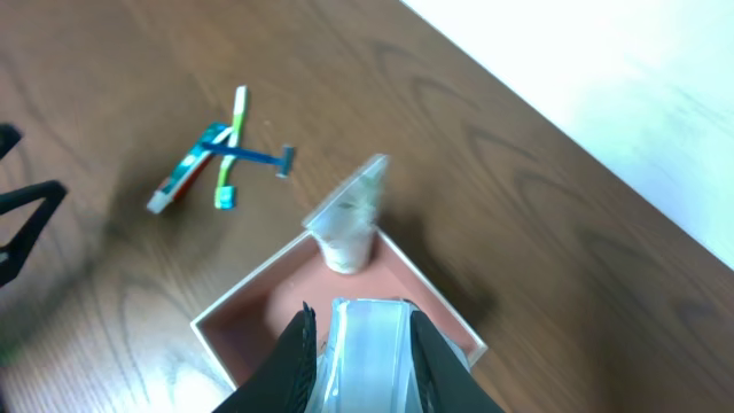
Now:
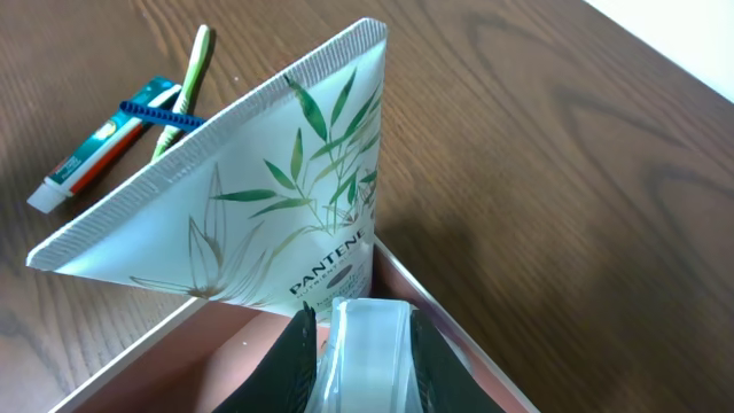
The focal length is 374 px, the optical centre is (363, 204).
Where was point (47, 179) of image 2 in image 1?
[157, 192]
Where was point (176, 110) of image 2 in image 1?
[231, 145]
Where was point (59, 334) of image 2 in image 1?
[177, 285]
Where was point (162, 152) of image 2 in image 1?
[226, 173]
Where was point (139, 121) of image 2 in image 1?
[209, 152]
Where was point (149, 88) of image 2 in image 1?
[210, 131]
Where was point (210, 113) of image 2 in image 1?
[253, 146]
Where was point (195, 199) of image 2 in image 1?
[331, 197]
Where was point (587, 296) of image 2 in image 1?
[483, 248]
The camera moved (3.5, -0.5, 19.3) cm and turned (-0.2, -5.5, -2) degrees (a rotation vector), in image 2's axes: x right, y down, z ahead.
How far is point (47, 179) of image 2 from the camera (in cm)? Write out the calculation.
Match in image 1: (157, 192)
Lens distortion: small
Corrected for the turn = (157, 192) rotated by (0.2, 5.5, 2) degrees = (202, 185)
Disparity in x = 202 - 47 = 155 px
Pixels from centre = 202 - 363 = -161 px
Depth = (focal length * move right - pixels from centre * move ahead) / disparity = (374 * 3.5 - (-161) * 19.3) / 155 = (1309 - (-3107.3)) / 155 = 4416.3 / 155 = 28.5 cm
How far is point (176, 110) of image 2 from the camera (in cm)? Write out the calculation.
Match in image 1: (231, 145)
Lens distortion: small
Corrected for the turn = (231, 145) rotated by (0.2, 5.5, 2) degrees = (272, 142)
Disparity in x = 272 - 176 = 96 px
Pixels from centre = 272 - 363 = -91 px
Depth = (focal length * move right - pixels from centre * move ahead) / disparity = (374 * 3.5 - (-91) * 19.3) / 96 = (1309 - (-1756.3)) / 96 = 3065.3 / 96 = 31.9 cm
